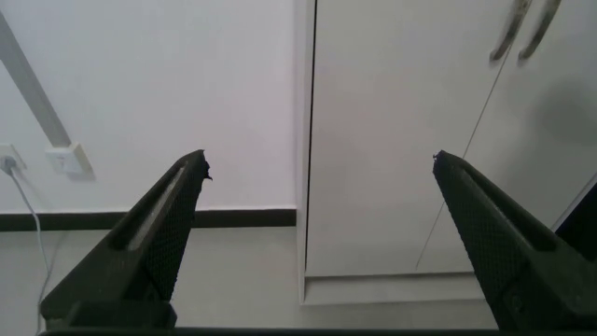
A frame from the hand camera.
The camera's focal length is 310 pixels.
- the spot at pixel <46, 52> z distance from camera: 577 mm
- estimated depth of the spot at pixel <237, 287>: 746 mm
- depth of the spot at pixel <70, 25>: 553 mm
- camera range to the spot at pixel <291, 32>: 571 mm
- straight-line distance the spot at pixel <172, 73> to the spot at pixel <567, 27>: 626 mm
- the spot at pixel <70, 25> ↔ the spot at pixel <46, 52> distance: 79 mm
